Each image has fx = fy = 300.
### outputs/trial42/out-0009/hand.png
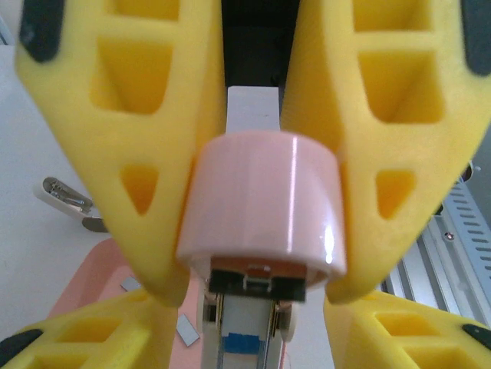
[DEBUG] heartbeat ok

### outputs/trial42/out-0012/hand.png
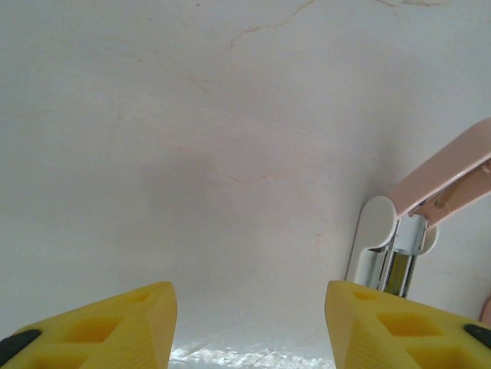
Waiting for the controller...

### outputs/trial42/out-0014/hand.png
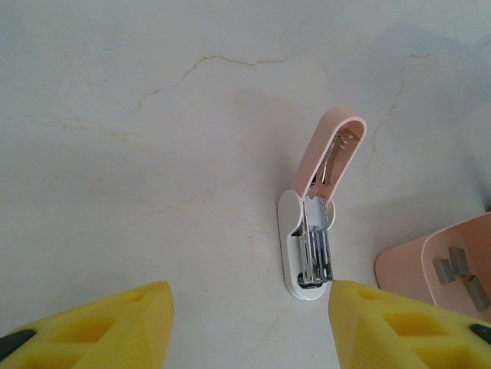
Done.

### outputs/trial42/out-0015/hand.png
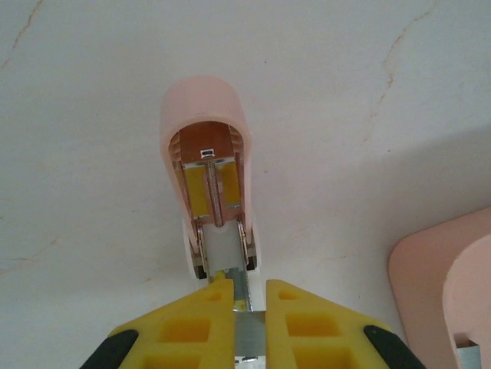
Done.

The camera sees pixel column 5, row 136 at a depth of 13 centimetres.
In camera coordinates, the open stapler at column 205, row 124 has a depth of 7 centimetres.
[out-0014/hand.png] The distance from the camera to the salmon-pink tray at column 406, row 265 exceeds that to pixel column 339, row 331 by 10 centimetres.
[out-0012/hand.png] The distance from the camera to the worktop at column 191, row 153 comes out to 14 centimetres.
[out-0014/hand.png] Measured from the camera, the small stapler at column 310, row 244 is 18 centimetres away.
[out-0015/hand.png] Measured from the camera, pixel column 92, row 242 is 13 centimetres away.
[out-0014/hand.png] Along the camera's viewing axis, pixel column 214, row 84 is 21 centimetres out.
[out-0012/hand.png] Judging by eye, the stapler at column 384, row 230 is 14 centimetres from the camera.
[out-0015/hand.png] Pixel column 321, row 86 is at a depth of 14 centimetres.
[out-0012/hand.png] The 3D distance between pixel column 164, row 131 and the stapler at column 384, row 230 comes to 11 centimetres.
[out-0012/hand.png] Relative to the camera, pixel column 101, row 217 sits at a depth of 13 centimetres.
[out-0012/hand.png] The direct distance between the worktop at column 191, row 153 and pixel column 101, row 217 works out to 5 centimetres.
